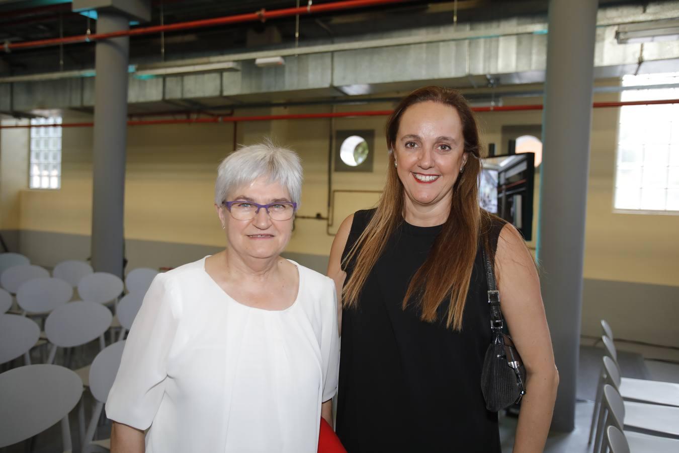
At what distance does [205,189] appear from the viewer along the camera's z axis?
9.45m

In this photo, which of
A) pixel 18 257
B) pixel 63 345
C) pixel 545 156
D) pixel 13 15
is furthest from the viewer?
pixel 13 15

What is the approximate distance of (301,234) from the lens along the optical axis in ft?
28.1

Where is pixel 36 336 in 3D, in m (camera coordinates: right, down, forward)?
(-1.99, 0.72, 3.07)

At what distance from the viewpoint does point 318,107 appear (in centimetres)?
843

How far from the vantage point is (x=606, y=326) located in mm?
3764

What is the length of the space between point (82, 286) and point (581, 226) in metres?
4.64

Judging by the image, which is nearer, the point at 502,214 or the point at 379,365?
the point at 379,365

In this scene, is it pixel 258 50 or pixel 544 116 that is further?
pixel 258 50

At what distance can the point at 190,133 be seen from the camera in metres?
9.52

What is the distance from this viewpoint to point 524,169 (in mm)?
3559

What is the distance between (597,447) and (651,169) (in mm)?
5043

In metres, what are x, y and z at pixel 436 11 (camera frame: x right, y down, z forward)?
(1.34, -2.97, 6.46)

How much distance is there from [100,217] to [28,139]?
755 cm

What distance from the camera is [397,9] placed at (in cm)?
660

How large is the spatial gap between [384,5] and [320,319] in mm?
5766

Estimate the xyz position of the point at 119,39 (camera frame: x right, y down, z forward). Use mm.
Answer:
(-2745, -2342, 5848)

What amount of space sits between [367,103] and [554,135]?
4.34 m

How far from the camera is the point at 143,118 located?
9.96 meters

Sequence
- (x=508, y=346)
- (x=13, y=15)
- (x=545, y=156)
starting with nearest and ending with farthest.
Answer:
(x=508, y=346), (x=545, y=156), (x=13, y=15)

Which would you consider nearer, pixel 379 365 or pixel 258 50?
pixel 379 365

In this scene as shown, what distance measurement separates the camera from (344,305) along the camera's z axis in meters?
1.55

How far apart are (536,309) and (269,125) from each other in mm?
7087
